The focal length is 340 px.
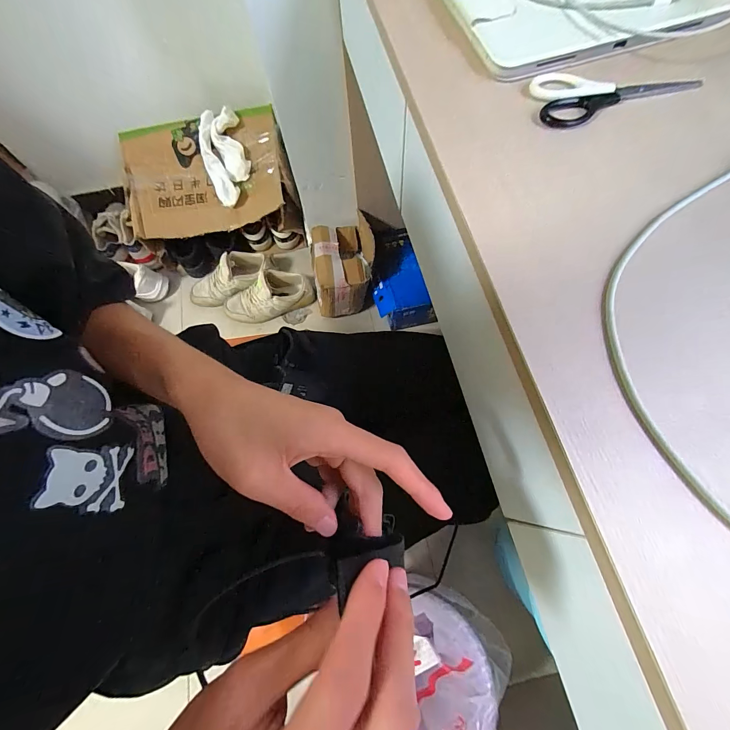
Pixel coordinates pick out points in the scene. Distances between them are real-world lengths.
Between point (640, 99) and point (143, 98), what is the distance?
4.425 feet

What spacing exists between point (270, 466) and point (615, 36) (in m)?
0.438

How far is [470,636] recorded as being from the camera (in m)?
0.541

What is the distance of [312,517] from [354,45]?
2.397ft

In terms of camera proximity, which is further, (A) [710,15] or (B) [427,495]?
(A) [710,15]

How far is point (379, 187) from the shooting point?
852 millimetres

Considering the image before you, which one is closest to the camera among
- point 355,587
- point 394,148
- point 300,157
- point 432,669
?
point 355,587

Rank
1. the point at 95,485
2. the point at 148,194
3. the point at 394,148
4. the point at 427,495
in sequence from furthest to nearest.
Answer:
the point at 148,194
the point at 394,148
the point at 95,485
the point at 427,495

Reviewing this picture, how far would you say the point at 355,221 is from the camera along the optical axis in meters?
0.938

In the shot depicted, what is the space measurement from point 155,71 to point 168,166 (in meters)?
0.297

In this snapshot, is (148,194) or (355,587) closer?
(355,587)

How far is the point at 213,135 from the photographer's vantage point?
0.921m

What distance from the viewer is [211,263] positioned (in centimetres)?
105.9

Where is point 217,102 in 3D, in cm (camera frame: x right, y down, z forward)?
(-44.0, -78.2, 99.8)

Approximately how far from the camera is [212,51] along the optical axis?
84.0 cm

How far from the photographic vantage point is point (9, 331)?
0.192 metres

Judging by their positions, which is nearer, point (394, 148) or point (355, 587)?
point (355, 587)

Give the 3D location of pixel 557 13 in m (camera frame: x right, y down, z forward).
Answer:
(0.169, -0.308, 0.294)

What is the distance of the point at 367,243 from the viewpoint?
0.973 m

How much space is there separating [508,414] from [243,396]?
21.5 centimetres

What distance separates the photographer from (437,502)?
0.186m

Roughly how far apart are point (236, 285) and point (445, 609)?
3.099ft

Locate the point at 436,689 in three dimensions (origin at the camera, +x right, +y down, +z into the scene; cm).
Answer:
(13.2, 59.8, 61.8)
